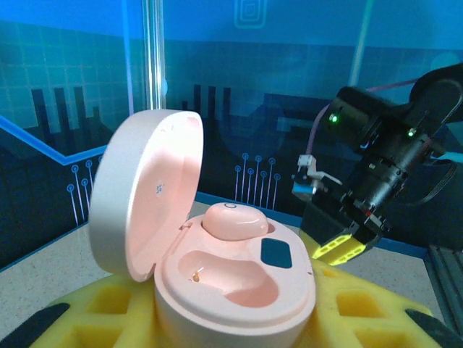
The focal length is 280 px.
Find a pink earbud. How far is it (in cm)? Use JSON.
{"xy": [228, 221], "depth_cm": 8.5}
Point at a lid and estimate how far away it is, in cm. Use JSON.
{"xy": [132, 192], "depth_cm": 5.1}
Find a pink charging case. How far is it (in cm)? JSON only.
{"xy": [235, 291], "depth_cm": 6.8}
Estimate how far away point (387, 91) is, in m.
0.573
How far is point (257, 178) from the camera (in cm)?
75.2
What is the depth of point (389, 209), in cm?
63.9
